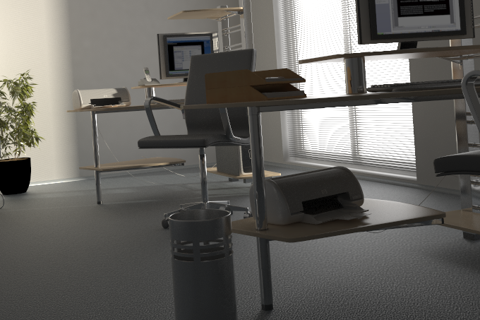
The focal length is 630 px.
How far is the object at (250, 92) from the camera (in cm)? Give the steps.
Edge pixels: (205, 98), (303, 91)
Physical span: about 36.9 cm
Apparent span = sqrt((303 - 205)^2 + (98 - 91)^2) = 98 px
Distance = focal length * physical span / apparent span = 630 * 36.9 / 98 = 237.2 cm
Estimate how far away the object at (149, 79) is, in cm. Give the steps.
Edge pixels: (138, 83), (160, 83)
Physical span: about 18.2 cm
Apparent span = 160 - 138 = 22 px
Distance = focal length * physical span / apparent span = 630 * 18.2 / 22 = 521.2 cm
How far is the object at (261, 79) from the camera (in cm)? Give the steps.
Edge pixels: (205, 81), (299, 75)
Physical span: about 35.9 cm
Apparent span = sqrt((299 - 205)^2 + (81 - 75)^2) = 94 px
Distance = focal length * physical span / apparent span = 630 * 35.9 / 94 = 240.6 cm
